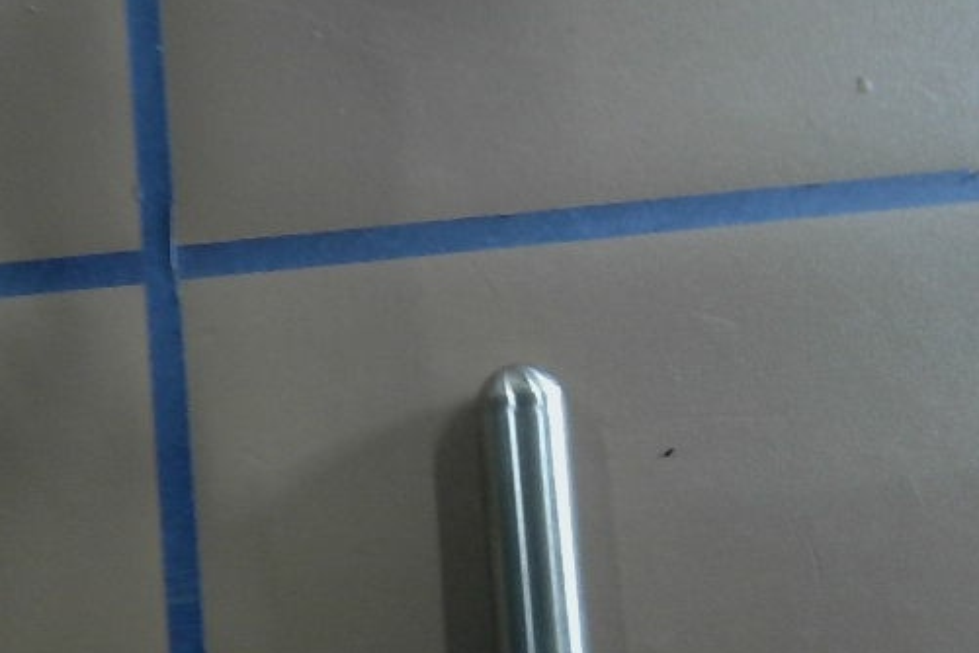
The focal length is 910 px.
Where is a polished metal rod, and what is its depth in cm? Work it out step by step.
Location: (522, 399)
Endpoints: (497, 597), (581, 590)
Size in pixels = sqrt((581 - 497)^2 + (597 - 590)^2) = 84 px
Physical size: about 2.2 cm
Depth = focal length * physical size / size in pixels = 910 * 2.2 / 84 = 23.8 cm
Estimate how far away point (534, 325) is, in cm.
25.6
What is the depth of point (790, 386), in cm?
25.5
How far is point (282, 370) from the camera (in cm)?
25.4
